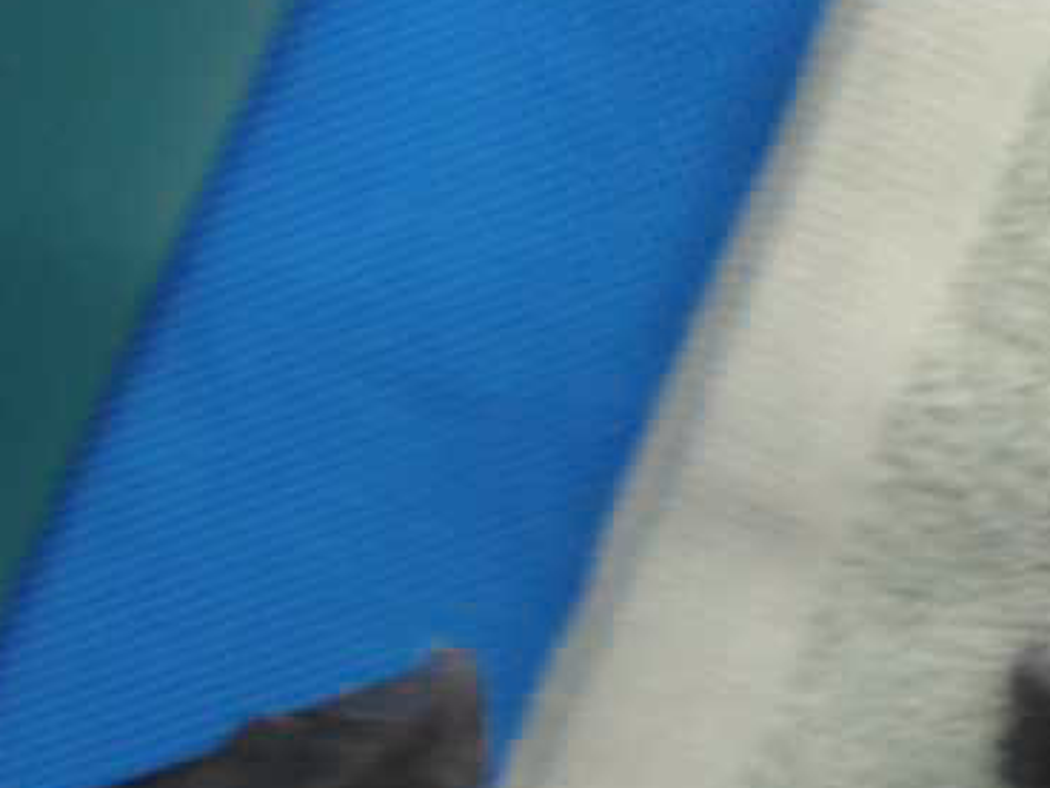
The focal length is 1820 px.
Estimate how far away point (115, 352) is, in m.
0.147
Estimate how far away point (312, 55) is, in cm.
14.4
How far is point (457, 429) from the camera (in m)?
0.143
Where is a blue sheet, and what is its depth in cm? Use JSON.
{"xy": [412, 338], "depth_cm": 14.4}
